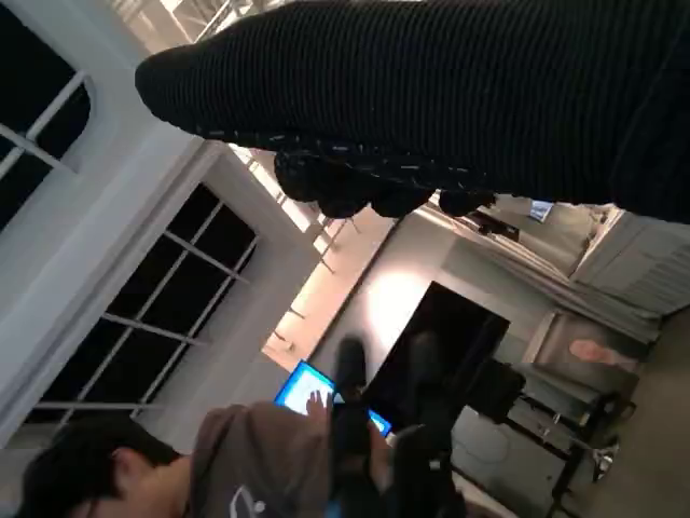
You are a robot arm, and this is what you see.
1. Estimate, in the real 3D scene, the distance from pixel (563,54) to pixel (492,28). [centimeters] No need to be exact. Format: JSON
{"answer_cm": 1}
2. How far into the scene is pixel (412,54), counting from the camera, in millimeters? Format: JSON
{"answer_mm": 62}
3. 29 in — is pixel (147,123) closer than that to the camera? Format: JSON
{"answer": false}
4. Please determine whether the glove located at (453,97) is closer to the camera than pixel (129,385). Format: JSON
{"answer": true}
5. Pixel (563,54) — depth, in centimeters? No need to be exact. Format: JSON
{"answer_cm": 6}
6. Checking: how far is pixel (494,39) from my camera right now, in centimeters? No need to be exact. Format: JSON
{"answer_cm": 6}
